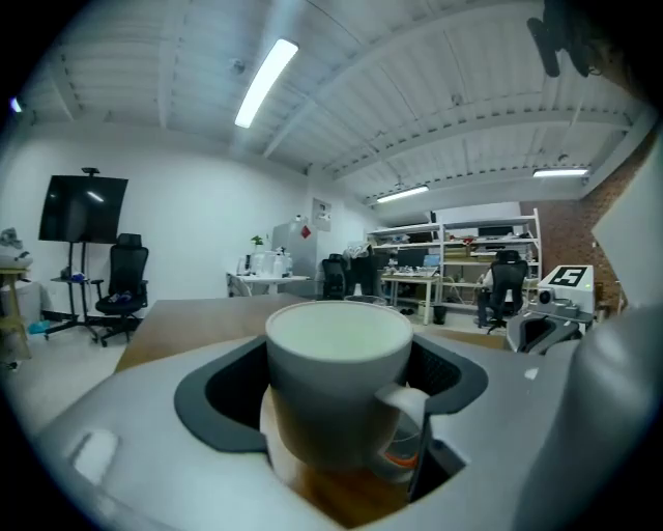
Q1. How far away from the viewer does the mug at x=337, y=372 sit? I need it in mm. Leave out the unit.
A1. 70

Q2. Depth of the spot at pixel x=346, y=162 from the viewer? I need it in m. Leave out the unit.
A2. 2.934

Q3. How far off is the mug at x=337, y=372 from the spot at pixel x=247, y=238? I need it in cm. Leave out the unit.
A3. 264.9

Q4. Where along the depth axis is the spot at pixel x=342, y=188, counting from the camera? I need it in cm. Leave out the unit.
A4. 360.8

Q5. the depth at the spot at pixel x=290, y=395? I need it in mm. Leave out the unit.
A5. 76

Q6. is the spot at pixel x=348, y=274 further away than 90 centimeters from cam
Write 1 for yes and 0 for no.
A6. 1

